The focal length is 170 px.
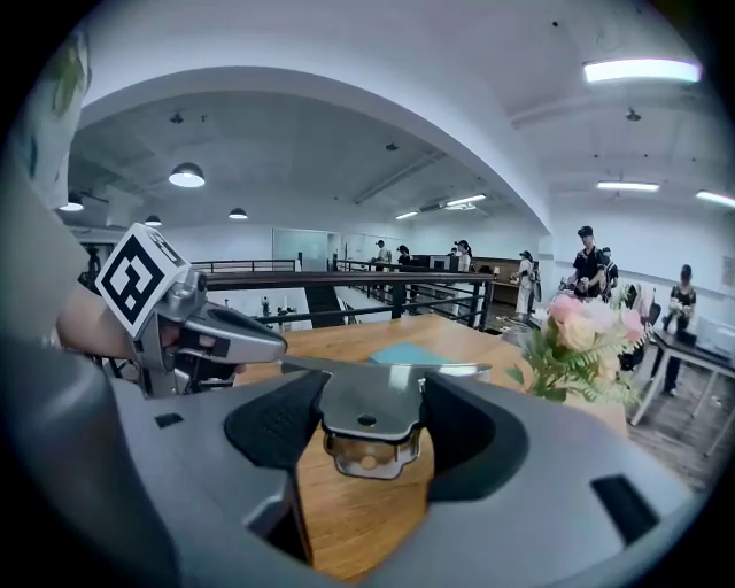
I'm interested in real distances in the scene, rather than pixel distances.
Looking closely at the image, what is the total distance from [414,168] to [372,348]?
13.817 ft

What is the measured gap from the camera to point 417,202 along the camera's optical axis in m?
5.53

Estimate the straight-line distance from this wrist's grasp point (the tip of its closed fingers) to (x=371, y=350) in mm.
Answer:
494

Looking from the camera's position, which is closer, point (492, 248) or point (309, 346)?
point (309, 346)

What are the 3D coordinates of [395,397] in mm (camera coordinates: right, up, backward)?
(13, -60, -85)

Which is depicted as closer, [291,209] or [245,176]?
[245,176]

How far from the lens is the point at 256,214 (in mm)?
4467

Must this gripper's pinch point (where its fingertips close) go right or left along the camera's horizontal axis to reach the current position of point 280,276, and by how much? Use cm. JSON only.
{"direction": "left", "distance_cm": 43.1}

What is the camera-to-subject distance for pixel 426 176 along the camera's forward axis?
12.517ft

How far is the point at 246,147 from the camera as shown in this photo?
2.39 metres

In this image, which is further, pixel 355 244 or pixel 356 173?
pixel 355 244

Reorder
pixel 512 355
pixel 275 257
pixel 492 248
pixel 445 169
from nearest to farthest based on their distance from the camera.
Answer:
1. pixel 512 355
2. pixel 445 169
3. pixel 492 248
4. pixel 275 257

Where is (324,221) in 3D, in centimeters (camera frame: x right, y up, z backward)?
(-161.2, 225.1, -543.0)

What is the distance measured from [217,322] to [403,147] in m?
3.91

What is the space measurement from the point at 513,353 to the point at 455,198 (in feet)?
17.45

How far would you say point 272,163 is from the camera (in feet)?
10.44

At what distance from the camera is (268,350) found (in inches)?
5.95

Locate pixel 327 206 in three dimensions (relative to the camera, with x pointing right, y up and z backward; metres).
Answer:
(-1.506, 2.766, -5.376)

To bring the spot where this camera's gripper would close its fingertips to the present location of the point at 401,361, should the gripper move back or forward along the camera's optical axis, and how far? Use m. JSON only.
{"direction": "forward", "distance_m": 0.355}

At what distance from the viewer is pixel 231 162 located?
272.5 cm

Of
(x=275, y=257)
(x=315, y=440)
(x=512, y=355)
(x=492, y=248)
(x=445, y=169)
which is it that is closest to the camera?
(x=315, y=440)

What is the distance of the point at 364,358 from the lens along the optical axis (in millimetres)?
521

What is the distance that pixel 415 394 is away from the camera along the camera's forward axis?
0.09 metres

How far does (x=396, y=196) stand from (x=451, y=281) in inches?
190.79

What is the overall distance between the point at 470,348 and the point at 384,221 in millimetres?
5968

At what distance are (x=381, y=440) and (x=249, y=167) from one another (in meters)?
5.17

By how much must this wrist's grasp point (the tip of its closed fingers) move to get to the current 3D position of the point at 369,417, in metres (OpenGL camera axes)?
(0.005, -0.013, 0.031)
